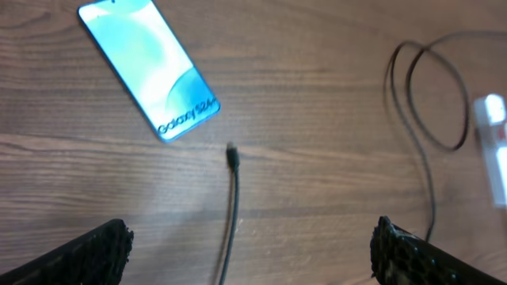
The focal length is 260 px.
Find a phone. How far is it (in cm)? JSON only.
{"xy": [152, 64], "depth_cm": 26.8}
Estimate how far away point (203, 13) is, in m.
0.312
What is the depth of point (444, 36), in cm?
51.4
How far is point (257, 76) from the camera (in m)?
0.325
